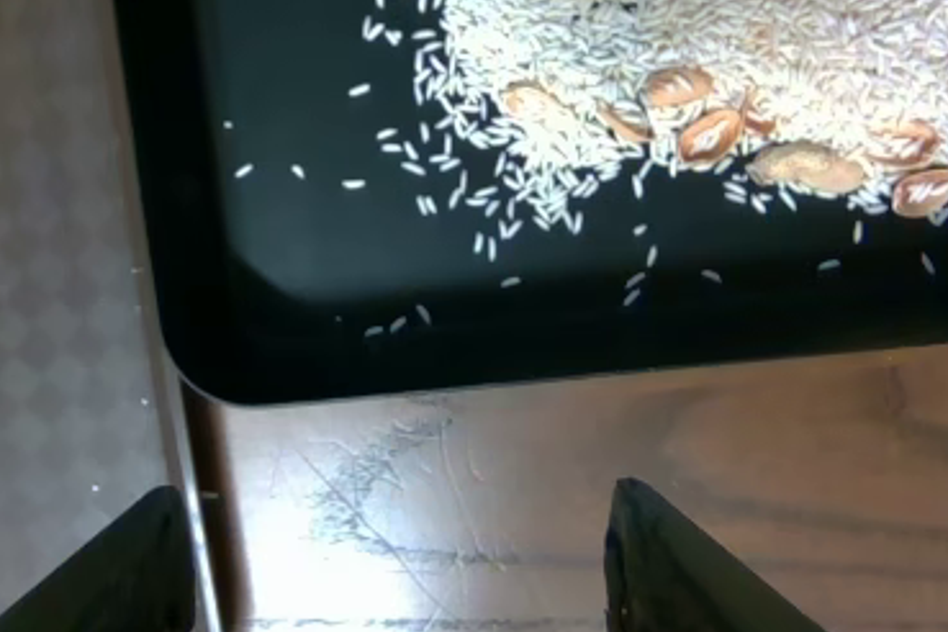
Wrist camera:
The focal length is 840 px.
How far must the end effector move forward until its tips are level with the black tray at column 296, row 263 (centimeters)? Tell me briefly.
16.5 centimeters forward.

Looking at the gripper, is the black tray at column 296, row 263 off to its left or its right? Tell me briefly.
For the black tray at column 296, row 263, it's left.

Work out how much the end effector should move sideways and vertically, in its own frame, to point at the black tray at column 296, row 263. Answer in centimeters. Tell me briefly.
Move the gripper 2.8 centimeters left and 4.1 centimeters down.

